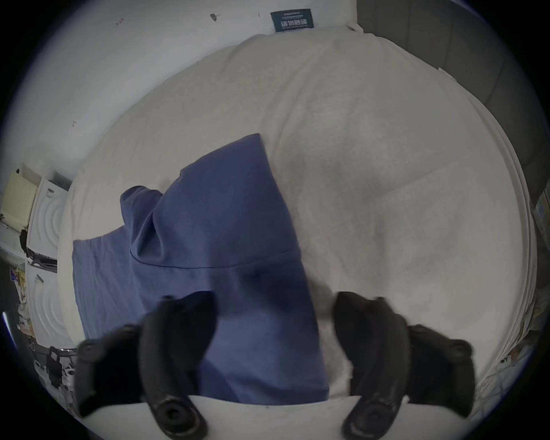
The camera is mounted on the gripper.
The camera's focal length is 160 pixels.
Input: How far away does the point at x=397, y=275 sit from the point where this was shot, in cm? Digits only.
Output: 9.9
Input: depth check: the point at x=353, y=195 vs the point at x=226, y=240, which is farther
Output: point at x=226, y=240
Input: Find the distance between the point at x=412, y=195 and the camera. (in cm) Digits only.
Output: 10.9
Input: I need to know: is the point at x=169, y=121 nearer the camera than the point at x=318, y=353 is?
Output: no
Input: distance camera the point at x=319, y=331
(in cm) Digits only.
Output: 10.2
